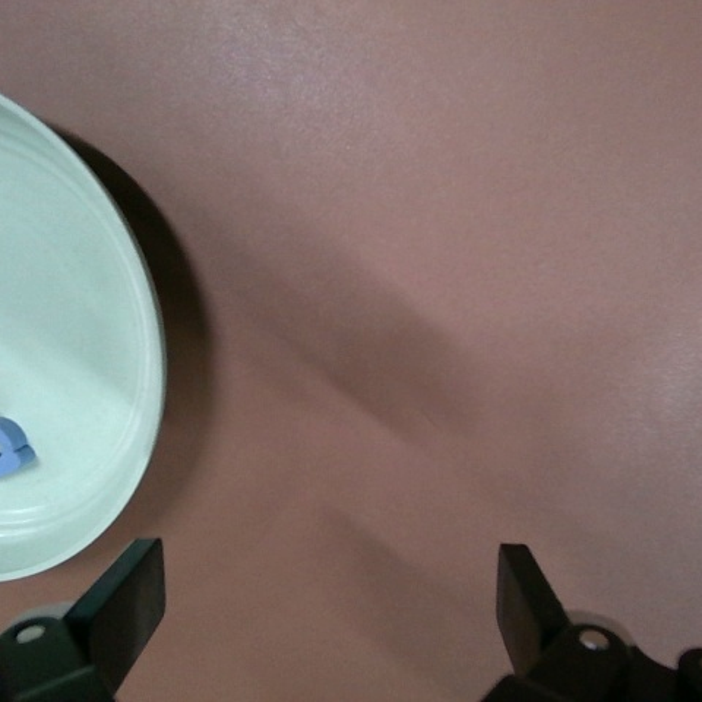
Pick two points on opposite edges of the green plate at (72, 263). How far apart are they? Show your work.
Physical size ≈ 17.5 cm
Opposite edges: (30, 114), (30, 575)
Size in the image = 575 - 114 = 461 px
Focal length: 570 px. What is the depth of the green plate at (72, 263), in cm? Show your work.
Distance = focal length × physical size / size in the image = 570 × 17.5 / 461 = 21.6 cm
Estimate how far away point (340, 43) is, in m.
0.197
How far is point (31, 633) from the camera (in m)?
0.105
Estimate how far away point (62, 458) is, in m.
0.242
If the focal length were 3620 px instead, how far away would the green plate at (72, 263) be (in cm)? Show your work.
Distance = focal length × physical size / size in the image = 3620 × 17.5 / 461 = 137.4 cm
